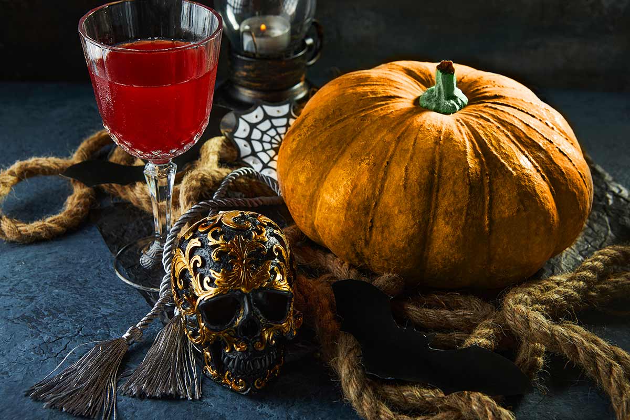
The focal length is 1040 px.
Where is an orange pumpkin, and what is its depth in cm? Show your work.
Position in the image: (437, 174)
Edge pixels: (280, 151), (590, 199)
Apparent size = √((590 − 280)² + (199 − 151)²) = 314 px
Real size ≈ 19.3 cm
Distance = focal length × real size ÷ apparent size = 1040 × 19.3 ÷ 314 = 63.9 cm
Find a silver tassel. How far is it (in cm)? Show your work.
Position in the image: (167, 367)
Edge pixels: (148, 397), (183, 322)
Apparent size = √((183 − 148)² + (397 − 322)²) = 83 px
Real size ≈ 4.9 cm
Distance = focal length × real size ÷ apparent size = 1040 × 4.9 ÷ 83 = 61.4 cm
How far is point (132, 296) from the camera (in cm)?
67.3
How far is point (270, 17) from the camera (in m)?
0.88
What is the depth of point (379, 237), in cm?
63.8
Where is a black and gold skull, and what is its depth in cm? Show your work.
Position in the image: (236, 296)
Edge pixels: (224, 212), (249, 391)
Apparent size = √((249 − 224)² + (391 − 212)²) = 181 px
Real size ≈ 10.1 cm
Distance = focal length × real size ÷ apparent size = 1040 × 10.1 ÷ 181 = 58.0 cm
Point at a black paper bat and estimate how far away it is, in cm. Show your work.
Position in the image: (416, 349)
Edge pixels: (338, 310), (523, 393)
Apparent size = √((523 − 338)² + (393 − 310)²) = 203 px
Real size ≈ 11.7 cm
Distance = focal length × real size ÷ apparent size = 1040 × 11.7 ÷ 203 = 59.9 cm
